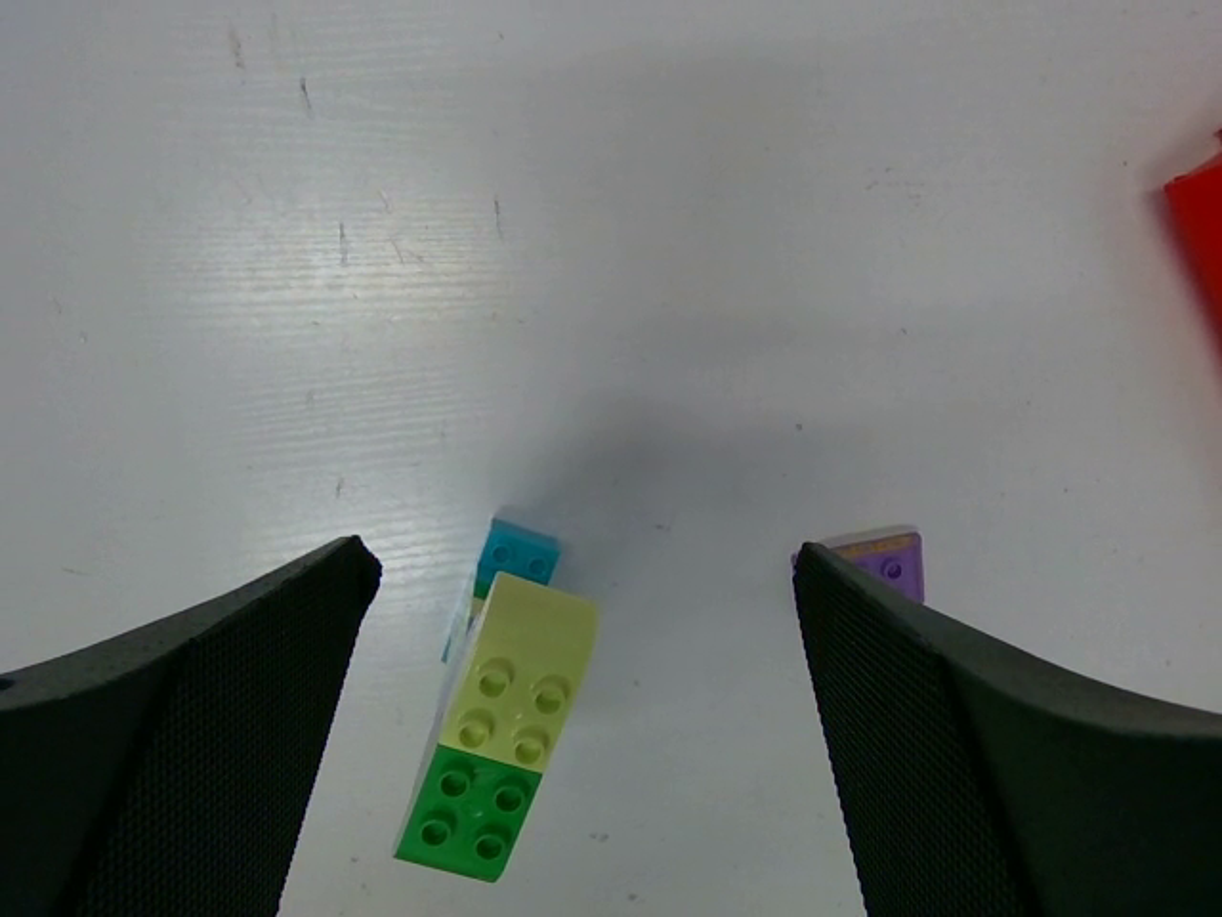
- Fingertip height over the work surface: 18.0 centimeters
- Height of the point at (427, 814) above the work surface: 13.2 centimeters
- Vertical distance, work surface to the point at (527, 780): 13.0 centimeters
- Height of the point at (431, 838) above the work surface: 13.2 centimeters
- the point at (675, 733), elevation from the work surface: 0.0 centimeters
